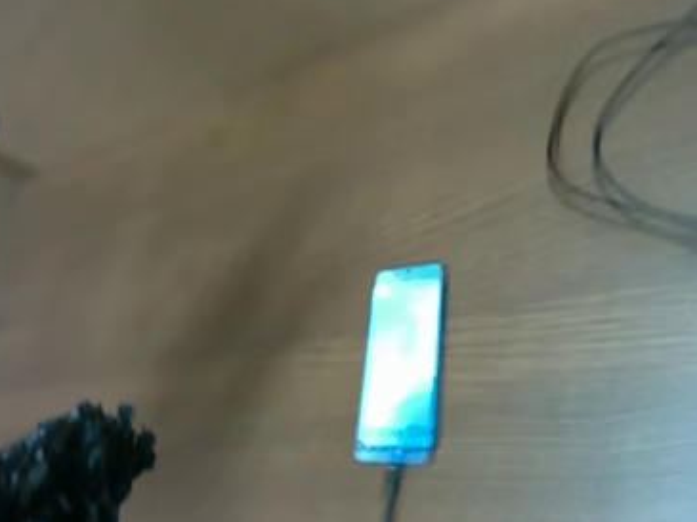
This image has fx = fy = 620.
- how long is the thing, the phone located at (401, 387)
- The span of the phone located at (401, 387) along its longest direction is 16.8 cm.
